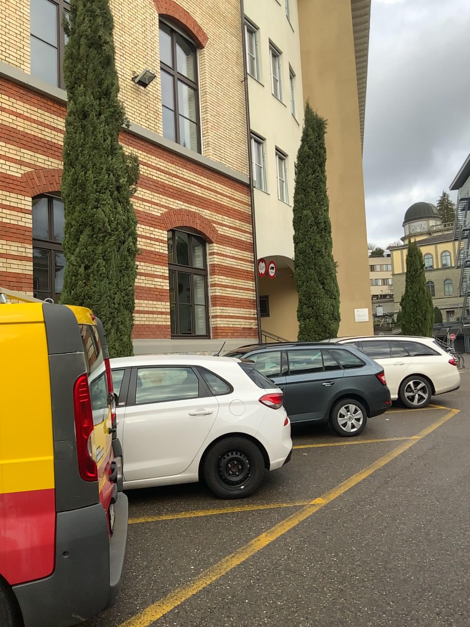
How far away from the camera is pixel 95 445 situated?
2.78m

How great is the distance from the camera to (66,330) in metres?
2.66

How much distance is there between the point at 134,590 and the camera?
10.8 feet

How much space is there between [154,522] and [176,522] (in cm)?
21

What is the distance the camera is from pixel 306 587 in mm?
3316

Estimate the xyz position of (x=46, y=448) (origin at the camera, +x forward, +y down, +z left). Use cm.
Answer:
(256, 70, 92)

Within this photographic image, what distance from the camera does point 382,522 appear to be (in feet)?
14.2

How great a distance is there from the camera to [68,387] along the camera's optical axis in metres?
2.63

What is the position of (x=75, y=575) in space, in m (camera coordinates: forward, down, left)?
(2.55, 1.32, 0.77)

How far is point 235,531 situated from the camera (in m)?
4.32

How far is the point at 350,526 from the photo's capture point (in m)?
4.26

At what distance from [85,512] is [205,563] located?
4.75 ft

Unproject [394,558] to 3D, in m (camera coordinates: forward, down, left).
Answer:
(3.68, 1.78, -1.13)

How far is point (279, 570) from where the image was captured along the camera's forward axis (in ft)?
11.7
